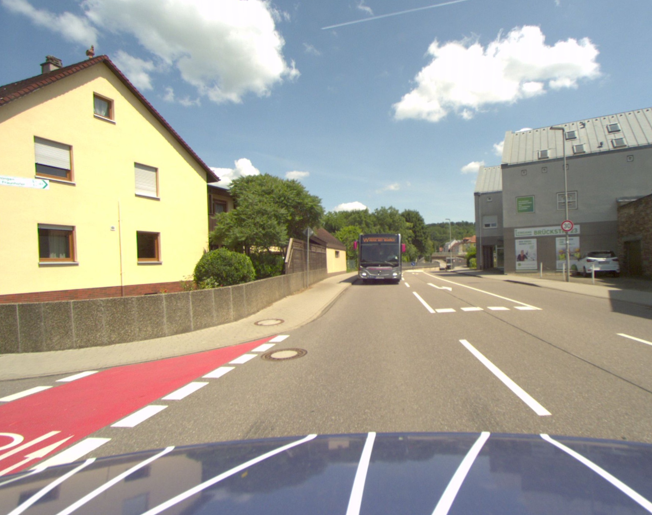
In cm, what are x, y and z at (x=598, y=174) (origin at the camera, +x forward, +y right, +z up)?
(2081, 1885, 577)

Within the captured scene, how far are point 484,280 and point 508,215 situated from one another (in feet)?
20.4

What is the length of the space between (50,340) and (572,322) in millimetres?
11470

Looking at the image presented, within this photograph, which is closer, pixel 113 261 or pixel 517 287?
pixel 113 261

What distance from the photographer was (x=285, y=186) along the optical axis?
15353 millimetres

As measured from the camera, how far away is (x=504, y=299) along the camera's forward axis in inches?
458

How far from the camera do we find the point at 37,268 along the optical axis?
38.3 ft

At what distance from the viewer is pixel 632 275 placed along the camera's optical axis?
18.8 metres

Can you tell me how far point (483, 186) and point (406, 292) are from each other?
1051 inches

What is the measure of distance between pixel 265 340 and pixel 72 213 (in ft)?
29.8

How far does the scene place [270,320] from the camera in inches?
379

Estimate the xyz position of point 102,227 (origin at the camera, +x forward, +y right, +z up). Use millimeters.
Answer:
(13352, -7822, 1043)

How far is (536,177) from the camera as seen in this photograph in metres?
23.1

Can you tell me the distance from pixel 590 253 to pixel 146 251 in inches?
1088

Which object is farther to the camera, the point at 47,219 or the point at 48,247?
the point at 48,247

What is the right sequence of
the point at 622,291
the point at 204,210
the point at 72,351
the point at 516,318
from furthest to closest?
the point at 204,210
the point at 622,291
the point at 516,318
the point at 72,351

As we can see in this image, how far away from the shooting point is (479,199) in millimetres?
35084

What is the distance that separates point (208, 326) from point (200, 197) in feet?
33.4

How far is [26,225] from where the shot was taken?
11.5m

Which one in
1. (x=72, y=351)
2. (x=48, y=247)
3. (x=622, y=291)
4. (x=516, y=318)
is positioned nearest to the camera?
(x=72, y=351)

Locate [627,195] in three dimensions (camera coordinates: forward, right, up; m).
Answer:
(19.86, 20.15, 4.19)

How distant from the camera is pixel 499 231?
33.9m
